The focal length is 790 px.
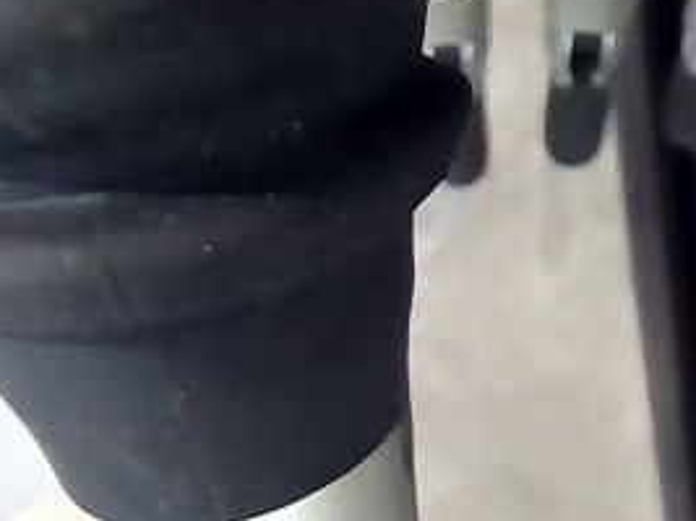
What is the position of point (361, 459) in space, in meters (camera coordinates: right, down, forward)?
(0.001, 0.018, 0.072)

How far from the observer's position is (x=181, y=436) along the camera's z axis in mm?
66

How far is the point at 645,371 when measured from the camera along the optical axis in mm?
290

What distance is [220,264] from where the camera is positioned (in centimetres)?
5.8

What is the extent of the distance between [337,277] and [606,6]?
9.8 cm

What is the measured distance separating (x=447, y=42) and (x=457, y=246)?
12.6cm

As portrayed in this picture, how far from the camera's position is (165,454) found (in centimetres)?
6.7

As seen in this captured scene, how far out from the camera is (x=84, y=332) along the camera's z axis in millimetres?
60

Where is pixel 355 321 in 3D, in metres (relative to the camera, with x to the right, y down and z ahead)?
(0.001, 0.005, 0.067)

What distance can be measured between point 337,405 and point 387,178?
0.066 ft

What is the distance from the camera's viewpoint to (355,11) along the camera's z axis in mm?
54

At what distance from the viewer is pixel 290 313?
63 millimetres

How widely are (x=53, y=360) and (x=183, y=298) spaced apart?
0.041 ft

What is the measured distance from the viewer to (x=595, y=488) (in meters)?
0.297

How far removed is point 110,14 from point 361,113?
0.019 metres

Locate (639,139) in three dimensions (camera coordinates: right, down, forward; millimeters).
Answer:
(102, -43, 265)

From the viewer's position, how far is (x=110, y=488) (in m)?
0.070
